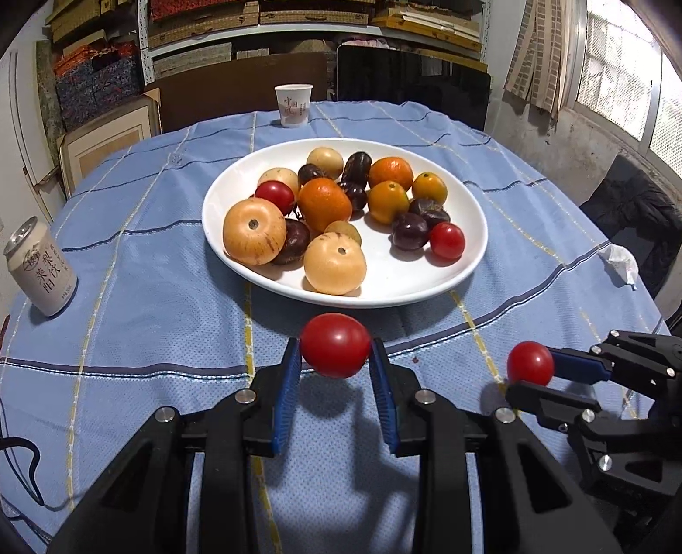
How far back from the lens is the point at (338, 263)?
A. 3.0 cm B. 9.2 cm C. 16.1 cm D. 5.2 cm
C

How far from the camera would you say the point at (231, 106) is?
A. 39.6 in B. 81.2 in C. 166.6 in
A

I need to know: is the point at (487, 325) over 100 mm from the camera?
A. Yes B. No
A

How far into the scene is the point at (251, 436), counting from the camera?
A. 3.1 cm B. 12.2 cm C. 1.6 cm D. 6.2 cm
D

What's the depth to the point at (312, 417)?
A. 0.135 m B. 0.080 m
A

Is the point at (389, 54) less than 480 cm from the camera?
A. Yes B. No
A

